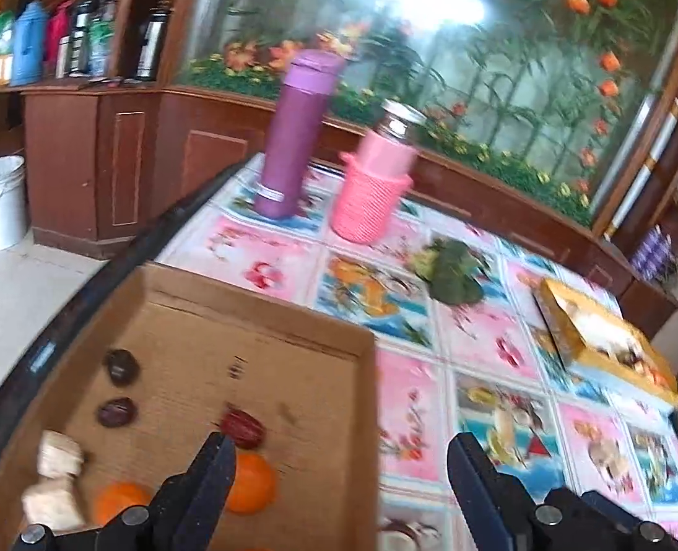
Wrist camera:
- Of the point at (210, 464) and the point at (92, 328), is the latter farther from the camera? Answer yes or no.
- Yes
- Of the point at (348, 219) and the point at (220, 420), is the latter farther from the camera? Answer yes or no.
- No
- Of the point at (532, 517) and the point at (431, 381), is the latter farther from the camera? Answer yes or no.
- Yes
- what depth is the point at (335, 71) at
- The photo places the point at (335, 71) at a depth of 40.1 centimetres.
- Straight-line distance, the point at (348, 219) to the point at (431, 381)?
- In the real scene, the point at (348, 219) and the point at (431, 381) are separated by 24.1 centimetres, point to point.
